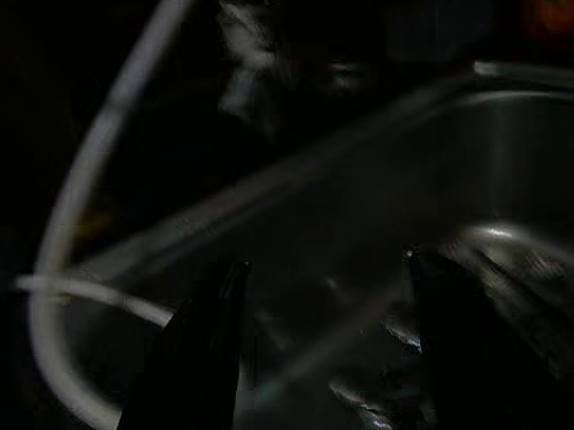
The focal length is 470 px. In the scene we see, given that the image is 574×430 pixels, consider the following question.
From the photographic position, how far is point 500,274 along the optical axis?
529mm

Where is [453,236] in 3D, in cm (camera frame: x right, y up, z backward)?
(20.4, -2.5, -56.3)

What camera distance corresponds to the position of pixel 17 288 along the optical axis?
32.6cm

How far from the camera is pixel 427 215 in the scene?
1.755 ft

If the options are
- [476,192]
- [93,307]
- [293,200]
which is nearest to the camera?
[93,307]

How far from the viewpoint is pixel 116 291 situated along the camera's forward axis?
35.0 centimetres

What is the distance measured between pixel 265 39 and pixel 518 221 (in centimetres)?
36.3

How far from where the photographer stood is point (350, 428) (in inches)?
16.69

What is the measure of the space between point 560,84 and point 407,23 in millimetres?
173

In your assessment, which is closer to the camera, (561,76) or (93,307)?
(93,307)

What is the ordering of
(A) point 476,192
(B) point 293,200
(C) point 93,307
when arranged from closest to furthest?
(C) point 93,307 → (B) point 293,200 → (A) point 476,192

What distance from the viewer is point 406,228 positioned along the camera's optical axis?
52.5 cm

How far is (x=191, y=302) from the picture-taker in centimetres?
8.3

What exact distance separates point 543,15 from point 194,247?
1.435 feet

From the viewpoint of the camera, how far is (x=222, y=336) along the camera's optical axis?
0.08 m

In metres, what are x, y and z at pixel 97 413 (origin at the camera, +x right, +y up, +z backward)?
(-0.088, -0.092, -0.218)

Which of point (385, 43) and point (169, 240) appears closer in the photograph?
point (169, 240)

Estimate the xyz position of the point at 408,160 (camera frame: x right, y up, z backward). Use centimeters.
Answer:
(12.8, 5.9, -48.5)

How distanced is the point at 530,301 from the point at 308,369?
0.25m

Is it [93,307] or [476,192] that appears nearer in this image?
[93,307]

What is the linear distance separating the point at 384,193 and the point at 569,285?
224 mm

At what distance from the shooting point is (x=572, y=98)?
453 millimetres

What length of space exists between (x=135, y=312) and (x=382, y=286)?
28.9 cm
